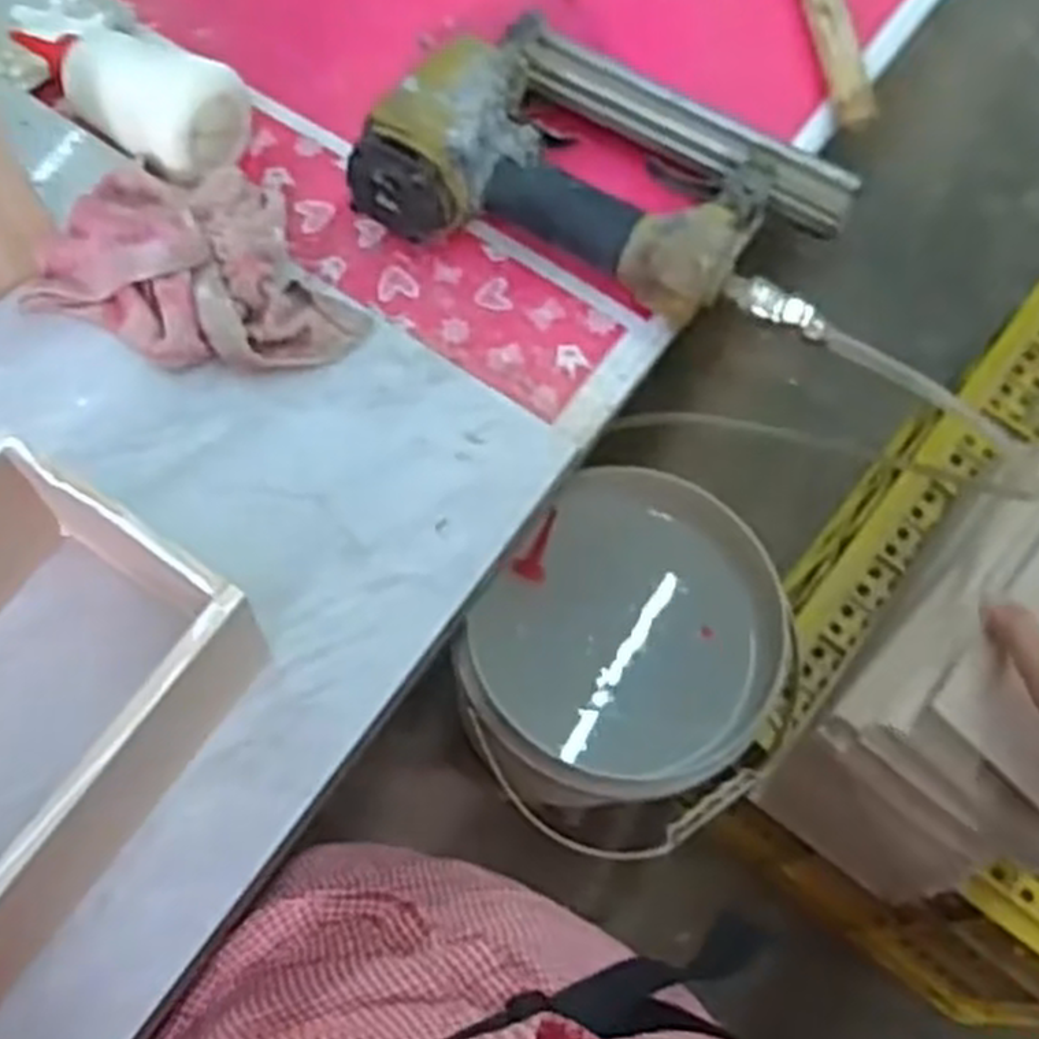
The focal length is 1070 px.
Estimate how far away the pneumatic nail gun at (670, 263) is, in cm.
56.6
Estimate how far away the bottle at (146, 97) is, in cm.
59.1
